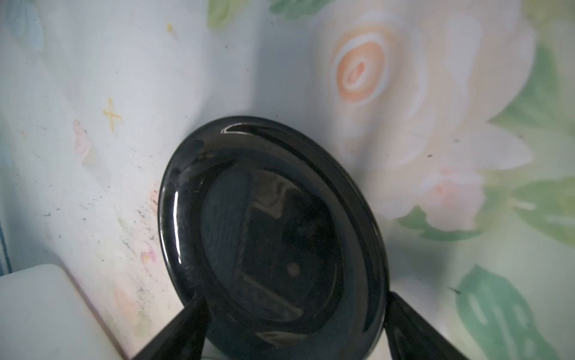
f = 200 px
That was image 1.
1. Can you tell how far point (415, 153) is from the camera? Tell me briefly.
Around 3.5 in.
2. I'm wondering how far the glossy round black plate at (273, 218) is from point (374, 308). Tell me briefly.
Somewhere around 2.5 in.
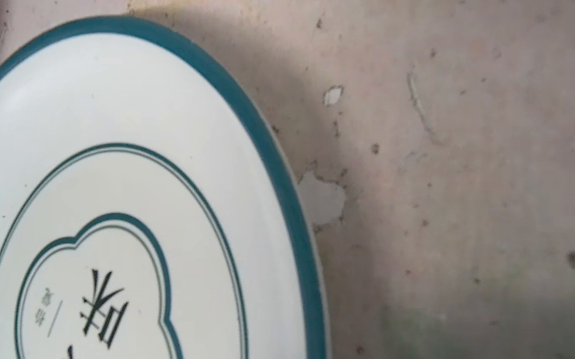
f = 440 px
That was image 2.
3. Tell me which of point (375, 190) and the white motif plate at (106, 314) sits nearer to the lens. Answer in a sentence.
That would be point (375, 190).
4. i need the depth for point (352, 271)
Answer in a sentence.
The depth is 3.9 in.
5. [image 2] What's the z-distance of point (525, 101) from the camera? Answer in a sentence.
The camera is 3.6 in from point (525, 101).
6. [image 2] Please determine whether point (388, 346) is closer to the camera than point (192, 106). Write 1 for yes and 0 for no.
1
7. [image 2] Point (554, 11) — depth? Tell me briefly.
Approximately 3.7 in.
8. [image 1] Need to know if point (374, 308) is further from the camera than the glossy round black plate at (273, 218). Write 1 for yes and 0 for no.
0
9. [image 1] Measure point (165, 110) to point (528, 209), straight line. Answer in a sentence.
It's about 8.1 in.
